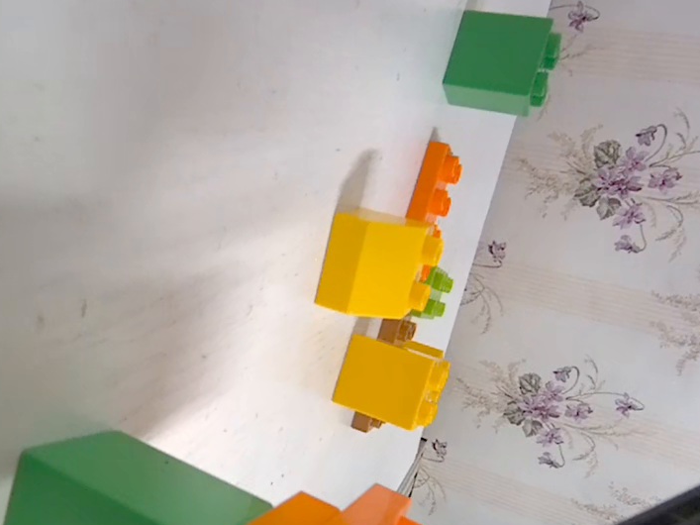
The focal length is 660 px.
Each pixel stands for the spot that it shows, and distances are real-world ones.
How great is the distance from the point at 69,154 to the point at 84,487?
52mm

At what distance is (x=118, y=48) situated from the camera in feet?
0.351

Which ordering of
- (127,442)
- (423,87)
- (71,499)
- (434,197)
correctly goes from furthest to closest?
(434,197) → (423,87) → (127,442) → (71,499)

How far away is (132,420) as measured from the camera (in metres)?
0.139

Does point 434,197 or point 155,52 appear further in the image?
point 434,197

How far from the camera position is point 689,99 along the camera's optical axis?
2.463 ft

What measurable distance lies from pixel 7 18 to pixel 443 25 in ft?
0.843

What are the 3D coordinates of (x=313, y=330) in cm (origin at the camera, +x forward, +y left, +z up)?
(25.6, 1.5, -2.4)

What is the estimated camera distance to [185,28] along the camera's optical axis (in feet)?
0.409

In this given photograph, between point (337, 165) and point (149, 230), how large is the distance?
11.4 centimetres

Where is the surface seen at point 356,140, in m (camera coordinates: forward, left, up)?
(0.247, 0.000, 0.038)

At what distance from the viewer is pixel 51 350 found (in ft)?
0.350

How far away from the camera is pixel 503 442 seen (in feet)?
2.753

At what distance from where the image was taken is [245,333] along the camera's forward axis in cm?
19.1

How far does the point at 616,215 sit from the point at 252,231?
0.665 meters

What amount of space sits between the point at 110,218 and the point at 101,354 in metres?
0.025

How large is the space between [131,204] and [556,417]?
0.770m

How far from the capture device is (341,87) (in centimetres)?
21.7

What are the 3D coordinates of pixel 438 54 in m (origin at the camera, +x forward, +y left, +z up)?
(0.330, -0.034, 0.083)

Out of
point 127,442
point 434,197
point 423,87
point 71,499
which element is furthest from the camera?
point 434,197

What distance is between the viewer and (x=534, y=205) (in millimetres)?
797

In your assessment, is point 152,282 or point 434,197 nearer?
point 152,282
